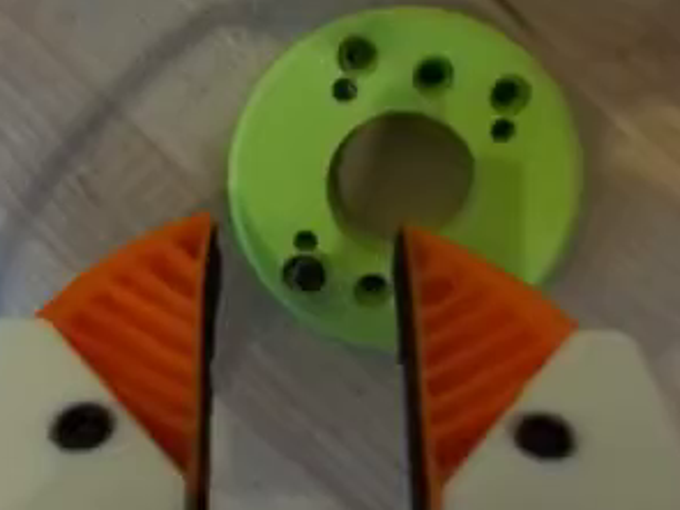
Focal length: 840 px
- Judging from the image, how far is the spot at pixel 238,432 from the spot at pixel 376,185 in centimeters? Answer in JSON.
- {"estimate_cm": 8.5}
- How far does the camera sit from the spot at pixel 238,474 in centimeters? Answer in JSON.
- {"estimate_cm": 25.5}
- From the camera's viewpoint, is the spot at pixel 535,423 closer in than the spot at pixel 376,185? Answer in JSON.
- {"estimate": true}
- How far away does the spot at pixel 139,181 sit from the point where this was shot in centimeters? Answer in JSON.
- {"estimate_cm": 23.3}
